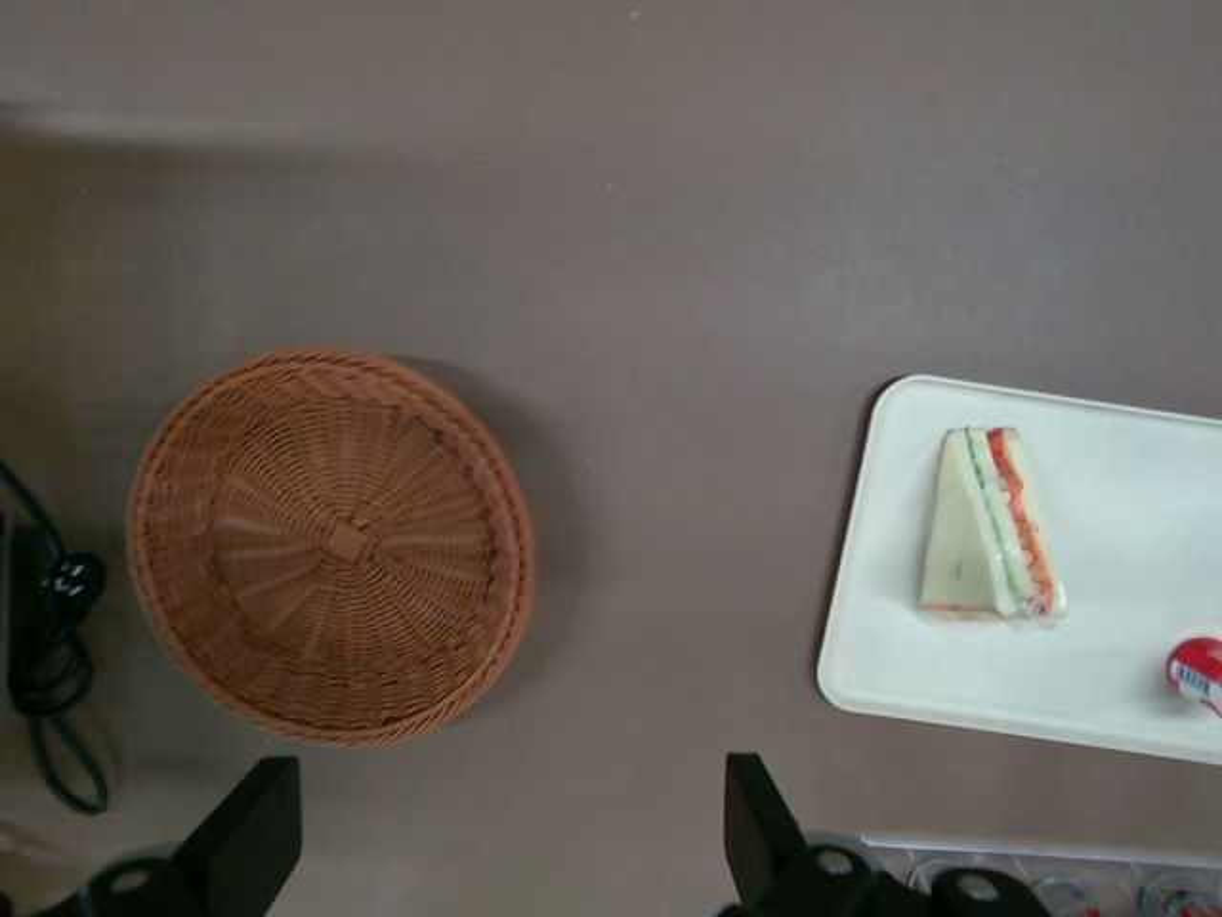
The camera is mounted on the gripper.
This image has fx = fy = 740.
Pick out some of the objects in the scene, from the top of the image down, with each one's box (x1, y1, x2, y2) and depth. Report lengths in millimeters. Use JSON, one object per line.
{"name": "brown wicker basket", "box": [128, 350, 535, 745], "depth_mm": 557}
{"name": "white tray", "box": [817, 376, 1222, 762], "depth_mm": 547}
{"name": "wrapped sandwich", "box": [920, 428, 1064, 619], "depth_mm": 479}
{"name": "clear plastic container", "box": [863, 837, 1222, 917], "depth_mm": 608}

